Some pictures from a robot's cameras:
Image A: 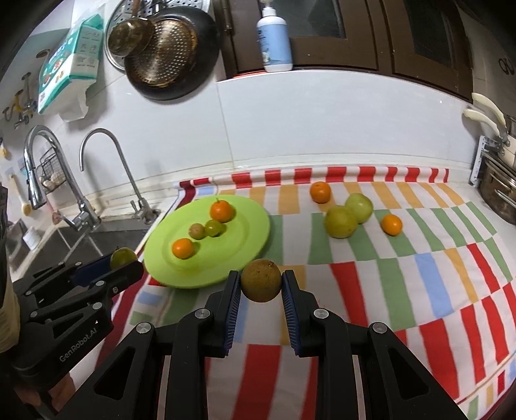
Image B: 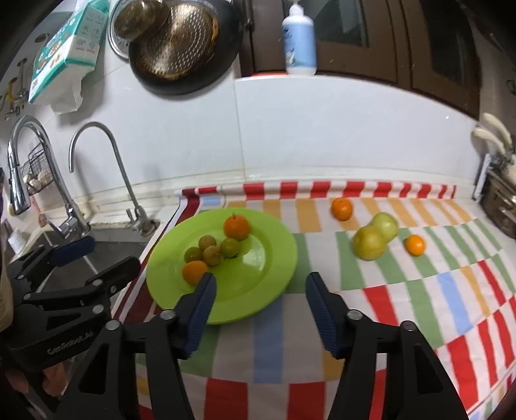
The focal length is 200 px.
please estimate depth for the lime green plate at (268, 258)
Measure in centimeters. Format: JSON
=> {"estimate_cm": 27.2}
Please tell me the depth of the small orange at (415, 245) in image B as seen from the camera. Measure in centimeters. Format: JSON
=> {"estimate_cm": 23.8}
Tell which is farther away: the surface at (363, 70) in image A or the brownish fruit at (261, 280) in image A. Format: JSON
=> {"estimate": "surface at (363, 70) in image A"}
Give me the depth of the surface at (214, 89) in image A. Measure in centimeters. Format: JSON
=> {"estimate_cm": 33.4}
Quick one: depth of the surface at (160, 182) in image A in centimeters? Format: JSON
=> {"estimate_cm": 47.5}
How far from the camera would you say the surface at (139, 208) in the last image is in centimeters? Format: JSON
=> {"estimate_cm": 35.8}
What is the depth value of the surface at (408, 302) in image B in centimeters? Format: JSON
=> {"estimate_cm": 18.8}
